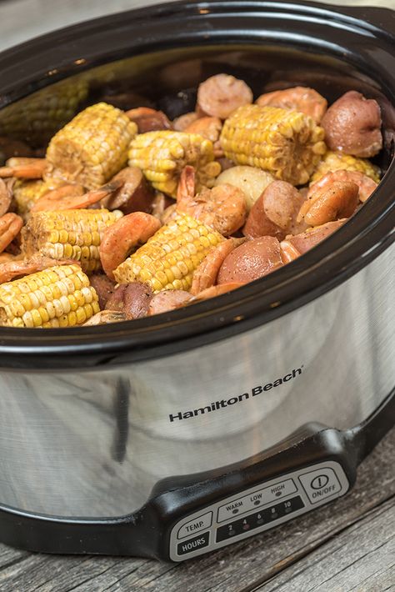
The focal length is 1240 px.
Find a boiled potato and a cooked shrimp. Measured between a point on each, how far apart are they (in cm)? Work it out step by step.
Boiled potato: pixel (247, 181), depth ≈ 78.6 cm
Cooked shrimp: pixel (73, 197), depth ≈ 79.5 cm
Difference across the image ≈ 11.1 cm
Depth difference = 79.5 − 78.6 = 0.9 cm
Distance = √(difference across the image² + depth difference²) = √(11.1² + 0.9²) = 11.1 cm
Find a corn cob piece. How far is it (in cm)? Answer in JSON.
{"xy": [170, 255], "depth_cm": 71.8}
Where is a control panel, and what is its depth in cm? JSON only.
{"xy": [256, 509], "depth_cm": 70.2}
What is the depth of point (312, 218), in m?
0.72
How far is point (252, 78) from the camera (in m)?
0.85
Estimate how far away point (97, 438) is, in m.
0.66
